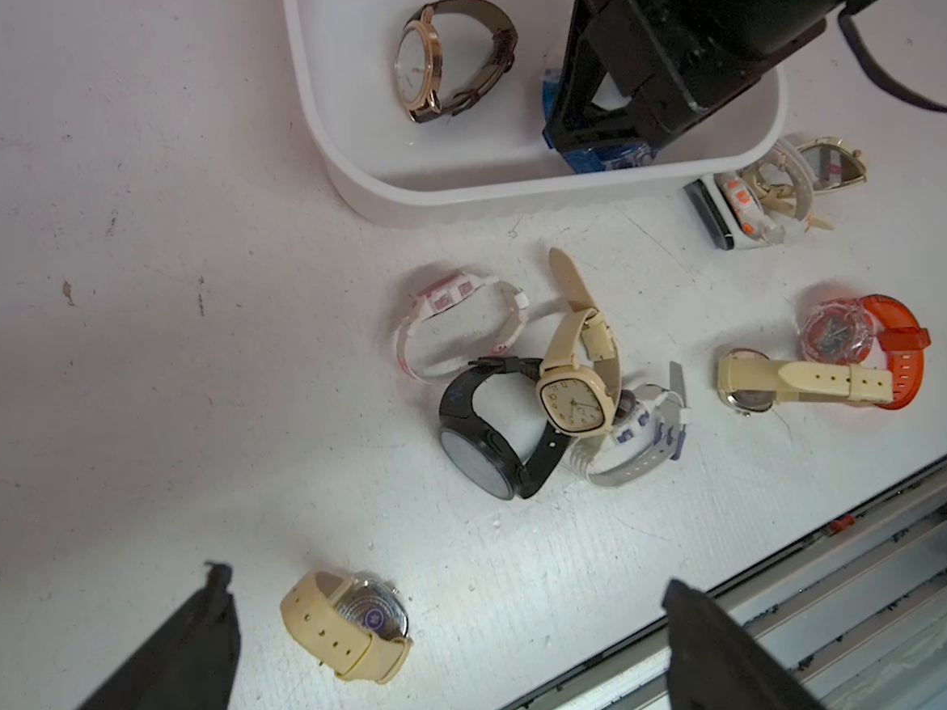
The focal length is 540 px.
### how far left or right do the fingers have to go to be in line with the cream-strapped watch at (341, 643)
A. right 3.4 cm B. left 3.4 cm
B

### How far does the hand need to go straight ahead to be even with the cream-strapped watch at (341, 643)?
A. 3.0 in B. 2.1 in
B

